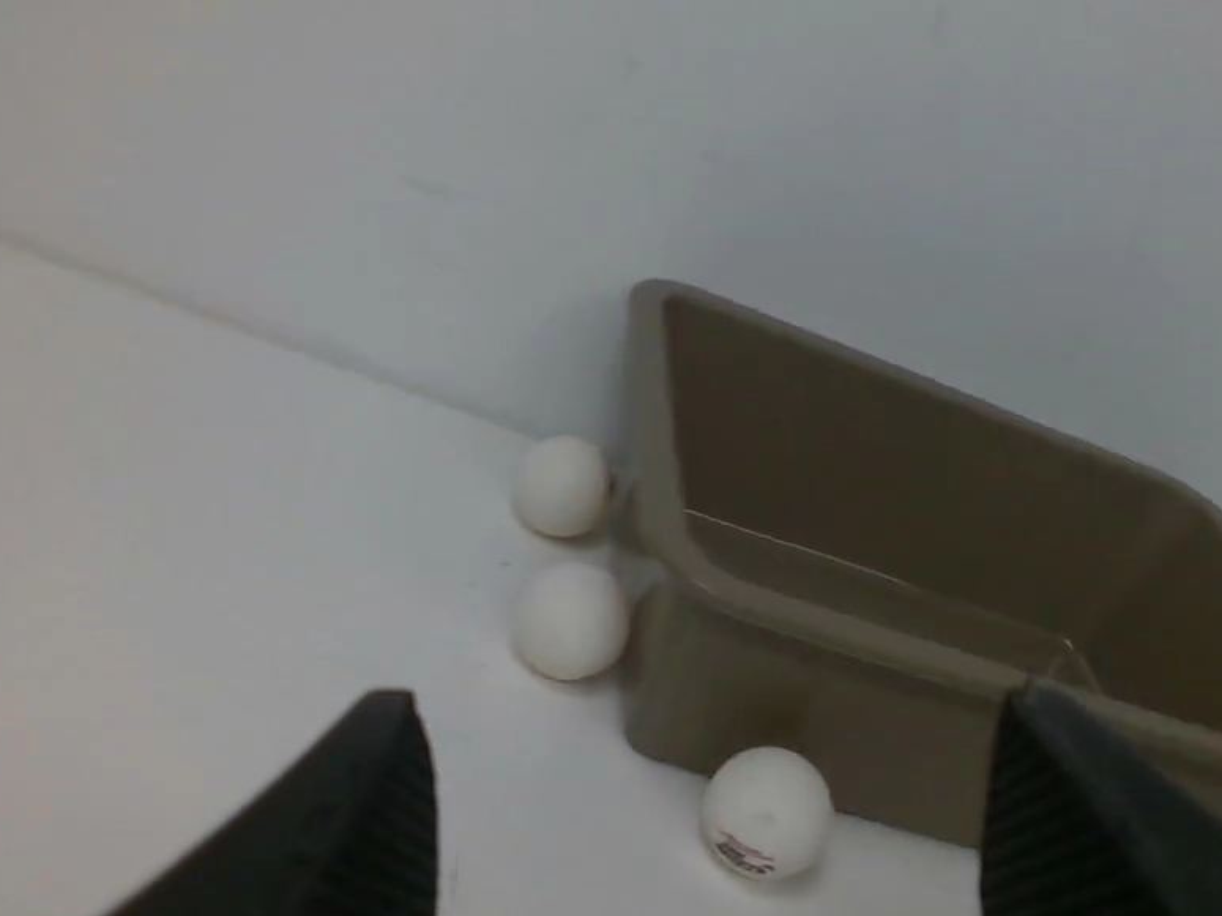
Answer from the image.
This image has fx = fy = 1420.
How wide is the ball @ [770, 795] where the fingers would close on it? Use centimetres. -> 4.0
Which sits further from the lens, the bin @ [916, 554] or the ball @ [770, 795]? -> bin
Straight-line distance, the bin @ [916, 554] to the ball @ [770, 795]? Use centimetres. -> 23.3
